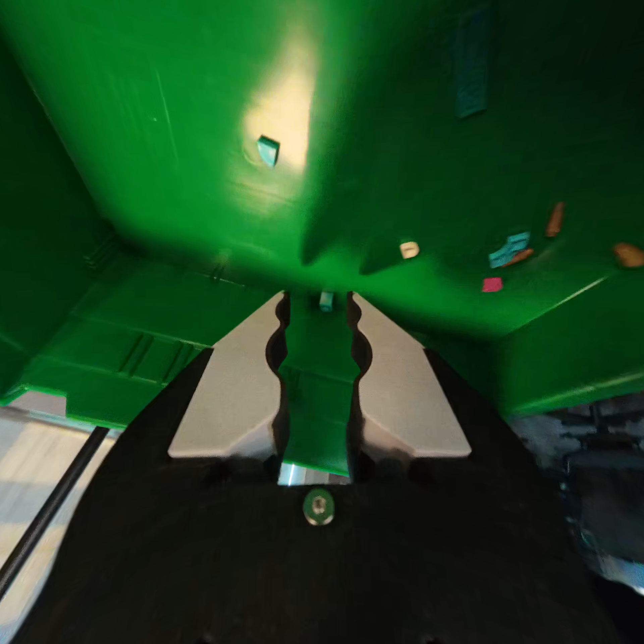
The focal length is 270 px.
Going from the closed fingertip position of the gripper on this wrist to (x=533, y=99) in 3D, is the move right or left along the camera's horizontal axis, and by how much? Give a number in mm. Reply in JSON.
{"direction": "right", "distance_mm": 64}

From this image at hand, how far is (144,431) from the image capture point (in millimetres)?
67

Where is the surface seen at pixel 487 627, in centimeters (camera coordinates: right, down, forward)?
(2.3, 4.3, 3.8)

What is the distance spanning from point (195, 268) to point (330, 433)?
0.444 ft

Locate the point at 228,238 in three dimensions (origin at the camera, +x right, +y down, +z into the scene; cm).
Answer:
(-5.2, -4.7, 15.2)

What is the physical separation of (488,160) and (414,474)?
0.355ft

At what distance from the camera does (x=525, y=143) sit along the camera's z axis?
0.302ft

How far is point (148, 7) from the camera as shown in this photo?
3.15 inches

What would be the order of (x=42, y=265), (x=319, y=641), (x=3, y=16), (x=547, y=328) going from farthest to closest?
(x=547, y=328), (x=42, y=265), (x=3, y=16), (x=319, y=641)

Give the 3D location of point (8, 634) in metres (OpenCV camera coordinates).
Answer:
(-1.681, 1.676, 1.448)

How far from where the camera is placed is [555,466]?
2.16 m

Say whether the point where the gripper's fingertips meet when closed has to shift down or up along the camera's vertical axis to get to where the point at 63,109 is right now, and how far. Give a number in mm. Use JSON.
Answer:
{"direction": "up", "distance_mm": 70}

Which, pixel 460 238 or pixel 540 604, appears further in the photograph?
pixel 460 238

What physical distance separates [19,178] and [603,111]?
0.689 feet

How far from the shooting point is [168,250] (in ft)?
0.55

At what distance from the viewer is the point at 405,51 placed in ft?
0.26

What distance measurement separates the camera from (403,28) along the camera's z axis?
7.5cm

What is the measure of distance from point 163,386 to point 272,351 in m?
0.09

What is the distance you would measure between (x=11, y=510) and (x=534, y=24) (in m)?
2.63

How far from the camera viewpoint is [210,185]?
126mm

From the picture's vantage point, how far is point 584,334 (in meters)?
0.14

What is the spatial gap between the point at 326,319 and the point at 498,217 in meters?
0.11

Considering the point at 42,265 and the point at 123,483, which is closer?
the point at 123,483

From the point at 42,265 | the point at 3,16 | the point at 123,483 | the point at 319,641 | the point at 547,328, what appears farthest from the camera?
the point at 547,328

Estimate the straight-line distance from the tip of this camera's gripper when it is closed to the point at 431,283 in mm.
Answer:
63

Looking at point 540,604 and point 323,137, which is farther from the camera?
point 323,137

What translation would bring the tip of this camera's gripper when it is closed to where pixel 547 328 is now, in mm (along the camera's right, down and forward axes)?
(130, 19, 4)
